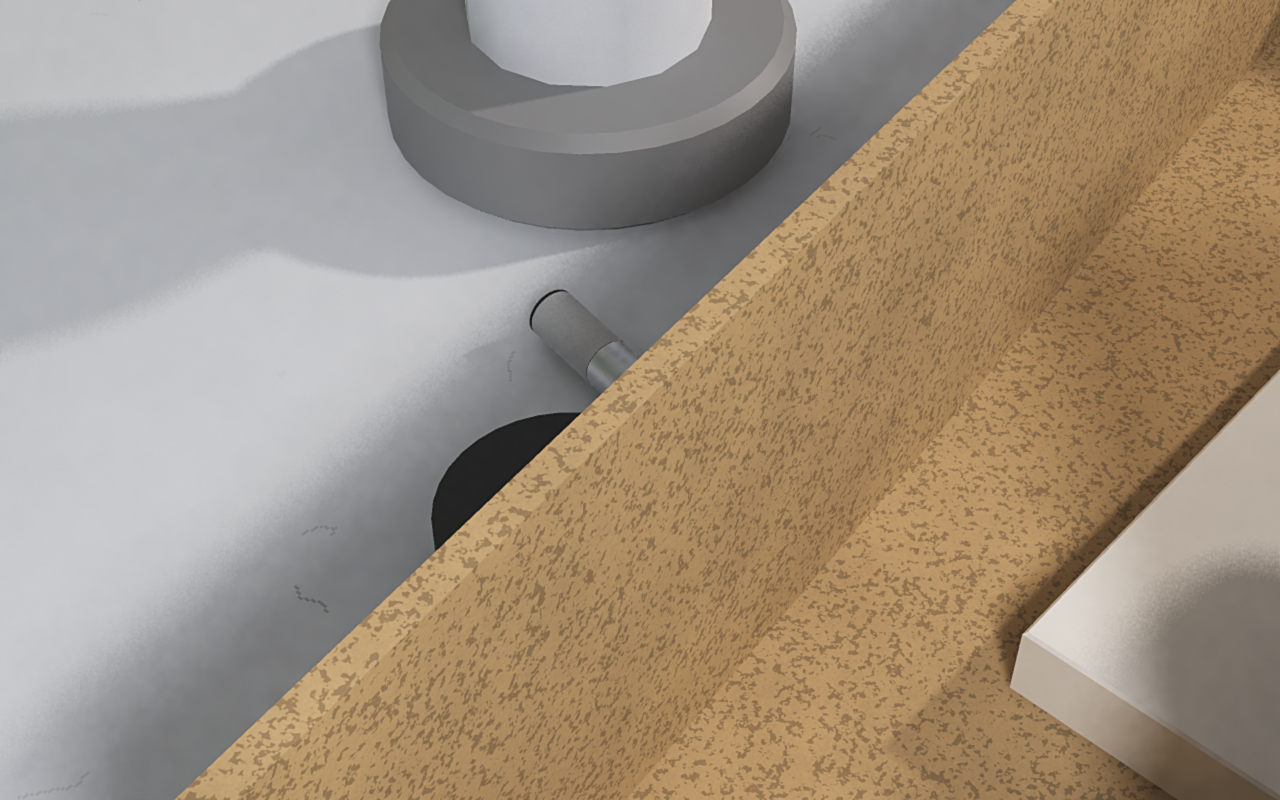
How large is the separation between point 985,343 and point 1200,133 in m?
0.14

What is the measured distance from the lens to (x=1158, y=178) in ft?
1.81

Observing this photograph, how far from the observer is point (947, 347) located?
0.45 metres

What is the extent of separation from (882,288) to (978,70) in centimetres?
5.0

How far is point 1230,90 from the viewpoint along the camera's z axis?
1.908 feet

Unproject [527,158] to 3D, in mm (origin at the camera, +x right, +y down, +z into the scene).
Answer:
(-32, -68, 518)

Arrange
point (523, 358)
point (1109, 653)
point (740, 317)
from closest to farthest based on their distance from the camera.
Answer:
point (740, 317) < point (1109, 653) < point (523, 358)

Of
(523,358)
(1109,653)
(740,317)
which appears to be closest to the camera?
(740,317)

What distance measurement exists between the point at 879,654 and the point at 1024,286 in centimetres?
11.5

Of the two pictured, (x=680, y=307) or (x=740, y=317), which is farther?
(x=680, y=307)

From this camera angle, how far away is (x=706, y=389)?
0.34 meters

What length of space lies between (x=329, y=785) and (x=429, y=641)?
2.7 centimetres

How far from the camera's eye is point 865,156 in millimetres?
369

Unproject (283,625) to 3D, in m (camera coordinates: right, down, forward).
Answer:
(-0.084, 0.053, 0.437)

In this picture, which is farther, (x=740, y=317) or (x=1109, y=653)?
(x=1109, y=653)

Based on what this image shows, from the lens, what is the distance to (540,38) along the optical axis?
0.52 m

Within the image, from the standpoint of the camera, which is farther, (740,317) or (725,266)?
(725,266)

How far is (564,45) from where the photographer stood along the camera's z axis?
0.52m

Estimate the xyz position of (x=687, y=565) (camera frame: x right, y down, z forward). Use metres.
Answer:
(0.010, 0.033, 0.370)

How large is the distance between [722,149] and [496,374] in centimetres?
9.6

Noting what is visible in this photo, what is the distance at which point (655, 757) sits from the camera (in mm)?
404

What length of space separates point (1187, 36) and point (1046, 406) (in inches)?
4.54

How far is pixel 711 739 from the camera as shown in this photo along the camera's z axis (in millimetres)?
410
